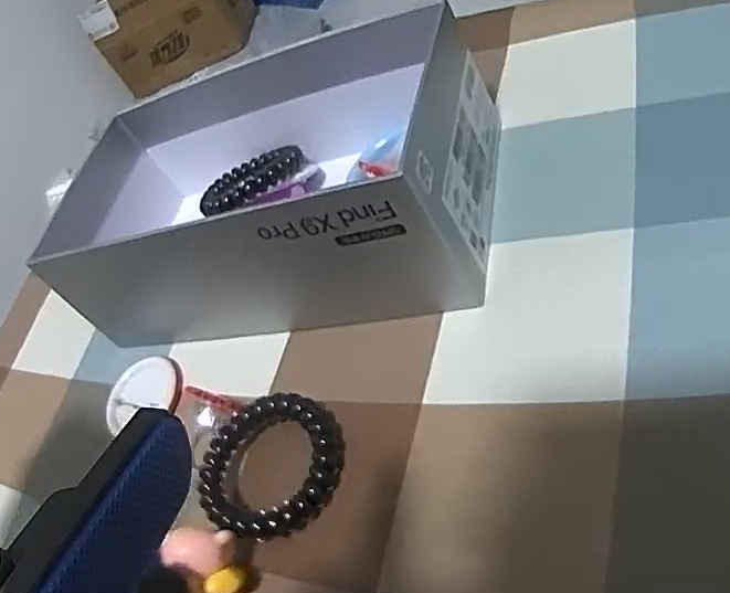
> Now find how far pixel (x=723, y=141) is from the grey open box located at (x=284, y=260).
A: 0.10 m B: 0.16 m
B
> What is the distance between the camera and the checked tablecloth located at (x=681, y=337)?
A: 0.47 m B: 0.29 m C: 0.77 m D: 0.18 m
D
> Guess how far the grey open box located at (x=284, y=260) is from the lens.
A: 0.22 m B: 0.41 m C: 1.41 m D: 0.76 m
A
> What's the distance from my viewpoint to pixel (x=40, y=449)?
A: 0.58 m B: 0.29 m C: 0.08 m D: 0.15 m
B
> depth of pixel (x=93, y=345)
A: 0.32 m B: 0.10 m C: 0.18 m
A
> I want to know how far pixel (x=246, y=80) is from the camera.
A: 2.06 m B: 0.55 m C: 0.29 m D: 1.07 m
C
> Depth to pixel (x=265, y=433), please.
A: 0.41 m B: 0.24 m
B
